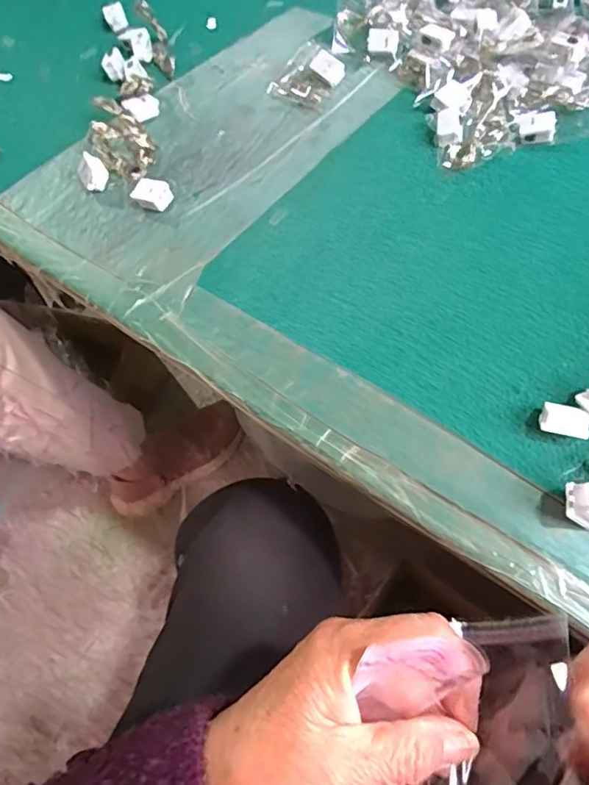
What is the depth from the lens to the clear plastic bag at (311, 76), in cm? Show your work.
Edges: (329, 50), (288, 100)
Physical size parallel to the image plane ~ 5.7 cm
Apparent size = sqrt((329 - 288)**2 + (100 - 50)**2) = 65 px
Focal length ~ 540 px
Distance = focal length * physical size / apparent size = 540 * 5.7 / 65 = 47.4 cm
